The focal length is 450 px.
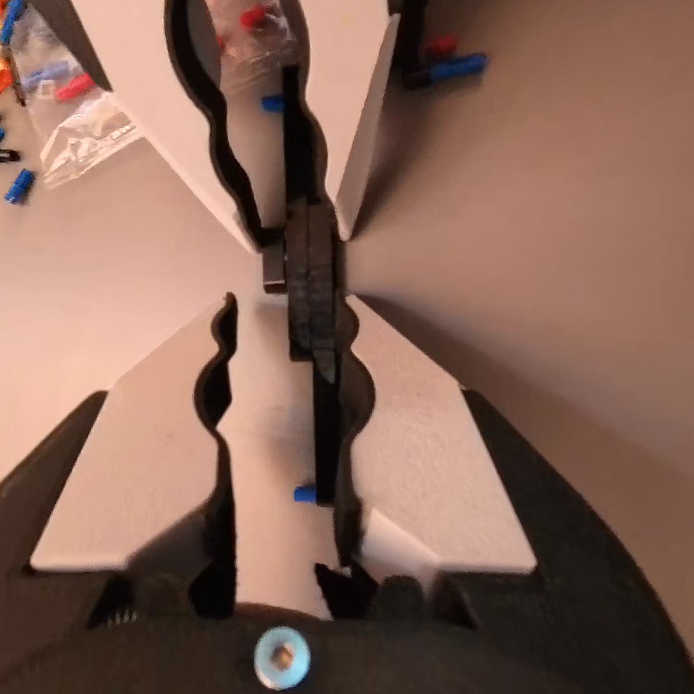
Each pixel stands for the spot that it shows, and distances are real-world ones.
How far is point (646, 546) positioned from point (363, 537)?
0.111m

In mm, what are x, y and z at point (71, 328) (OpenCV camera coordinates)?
(-115, -7, 170)

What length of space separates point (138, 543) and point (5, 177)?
0.644 ft

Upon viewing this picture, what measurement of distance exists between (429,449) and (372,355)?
2.9 centimetres

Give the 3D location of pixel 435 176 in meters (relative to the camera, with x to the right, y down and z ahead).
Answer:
(0.027, -0.056, 0.153)

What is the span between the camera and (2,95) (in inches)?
7.03

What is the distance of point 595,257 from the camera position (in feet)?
0.479

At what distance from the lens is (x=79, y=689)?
0.043 m

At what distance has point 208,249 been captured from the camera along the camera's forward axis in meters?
0.163

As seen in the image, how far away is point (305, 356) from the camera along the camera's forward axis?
0.152 meters

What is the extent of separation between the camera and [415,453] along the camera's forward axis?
0.081m

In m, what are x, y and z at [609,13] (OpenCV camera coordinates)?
(0.076, -0.100, 0.147)

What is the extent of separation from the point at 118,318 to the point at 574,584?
16.5cm

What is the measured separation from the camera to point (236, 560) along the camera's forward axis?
0.517 feet

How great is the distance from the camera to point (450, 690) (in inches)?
1.92

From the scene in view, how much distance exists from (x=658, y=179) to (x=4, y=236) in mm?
240

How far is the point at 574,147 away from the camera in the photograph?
0.148 meters
